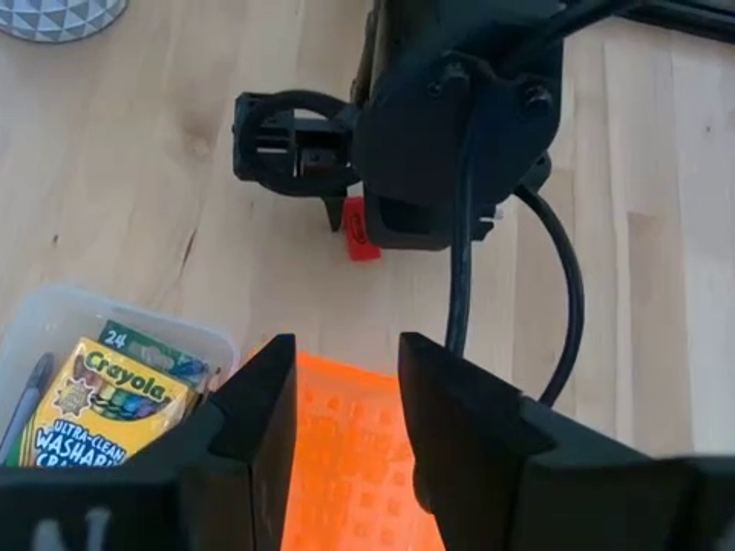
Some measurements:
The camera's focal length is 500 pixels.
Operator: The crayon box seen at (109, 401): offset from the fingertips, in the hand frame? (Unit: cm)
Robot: Left by 12.2 cm; down by 10.8 cm; forward by 14.0 cm.
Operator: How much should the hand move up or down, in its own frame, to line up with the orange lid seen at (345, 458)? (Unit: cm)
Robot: Down by 16.2 cm.
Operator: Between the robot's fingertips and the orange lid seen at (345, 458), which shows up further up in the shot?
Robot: The robot's fingertips.
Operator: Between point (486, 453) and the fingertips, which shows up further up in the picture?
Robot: The fingertips.
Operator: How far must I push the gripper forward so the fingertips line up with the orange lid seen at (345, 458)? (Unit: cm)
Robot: 15.8 cm.
